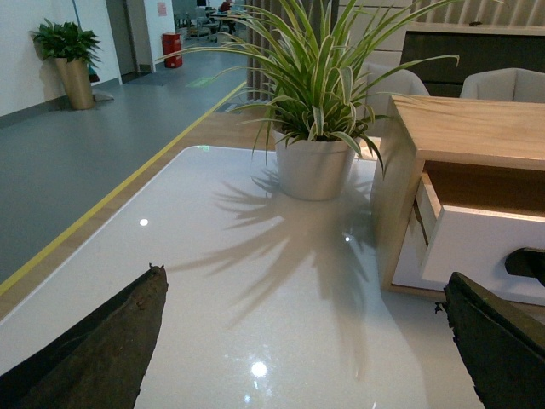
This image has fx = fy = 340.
From the camera's point of view, which is nearer: the drawer seen at 475,213 or the white pot seen at 312,168? Return JSON.

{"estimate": "drawer"}

Does the white pot seen at 312,168 have a width larger than 8 cm? Return JSON.

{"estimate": true}

How far is the drawer seen at 475,213 away from the potted plant seen at 317,89? I need it in cm. Return JSON.

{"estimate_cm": 36.0}

